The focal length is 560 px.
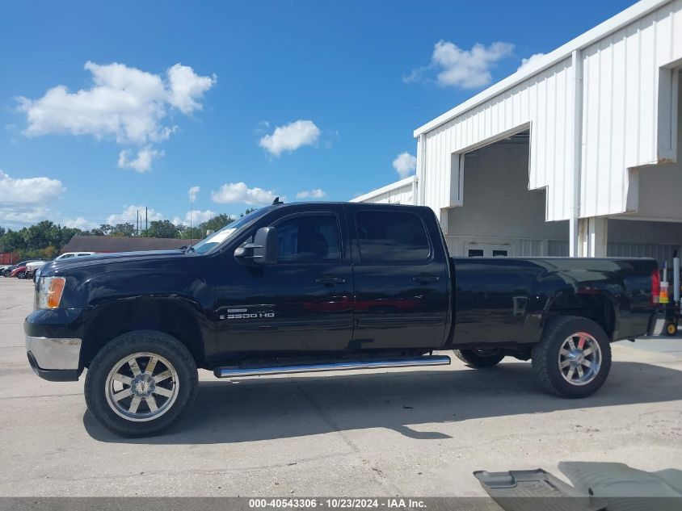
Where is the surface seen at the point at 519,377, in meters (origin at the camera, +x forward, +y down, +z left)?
(7.49, 1.64, -2.41)

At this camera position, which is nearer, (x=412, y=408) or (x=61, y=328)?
(x=61, y=328)

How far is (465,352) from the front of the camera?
782 centimetres

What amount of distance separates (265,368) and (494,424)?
89.8 inches

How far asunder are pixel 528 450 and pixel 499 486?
37.2 inches

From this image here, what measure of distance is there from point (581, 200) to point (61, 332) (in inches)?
391

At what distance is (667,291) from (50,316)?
10600 mm

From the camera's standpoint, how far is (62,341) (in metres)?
4.81

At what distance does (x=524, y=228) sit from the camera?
725 inches

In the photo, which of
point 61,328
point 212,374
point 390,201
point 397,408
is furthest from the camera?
point 390,201

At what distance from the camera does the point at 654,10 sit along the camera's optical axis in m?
9.43

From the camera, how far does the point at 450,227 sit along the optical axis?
58.3ft

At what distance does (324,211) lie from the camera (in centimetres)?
577

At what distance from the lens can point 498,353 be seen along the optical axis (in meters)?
7.23

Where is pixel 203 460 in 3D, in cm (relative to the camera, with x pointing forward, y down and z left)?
(443, 163, 110)

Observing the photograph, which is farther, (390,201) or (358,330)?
(390,201)

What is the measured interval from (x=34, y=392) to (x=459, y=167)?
39.8 ft

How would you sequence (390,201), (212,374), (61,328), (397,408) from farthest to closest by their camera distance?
(390,201)
(212,374)
(397,408)
(61,328)

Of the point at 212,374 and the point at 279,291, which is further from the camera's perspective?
the point at 212,374

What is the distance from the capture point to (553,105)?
1196 cm

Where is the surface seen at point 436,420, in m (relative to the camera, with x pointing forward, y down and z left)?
(5.52, 1.63, -0.95)

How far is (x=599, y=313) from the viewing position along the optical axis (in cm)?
667

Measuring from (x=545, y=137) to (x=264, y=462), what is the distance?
10.3 meters
